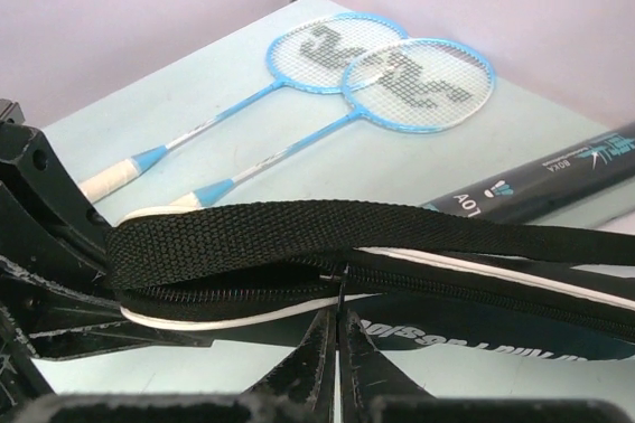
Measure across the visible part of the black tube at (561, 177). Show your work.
Real size ~ 5.7 cm
Endpoints: (552, 154), (571, 203)
Apparent size = sqrt((571 - 552)**2 + (203 - 154)**2) = 53 px
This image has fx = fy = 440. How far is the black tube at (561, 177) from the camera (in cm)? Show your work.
Depth = focal length * real size / apparent size = 440 * 5.7 / 53 = 47.3 cm
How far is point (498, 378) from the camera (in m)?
0.396
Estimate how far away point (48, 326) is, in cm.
19.1
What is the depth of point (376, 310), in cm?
16.0
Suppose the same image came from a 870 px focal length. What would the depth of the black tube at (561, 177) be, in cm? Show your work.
Depth = focal length * real size / apparent size = 870 * 5.7 / 53 = 93.6 cm
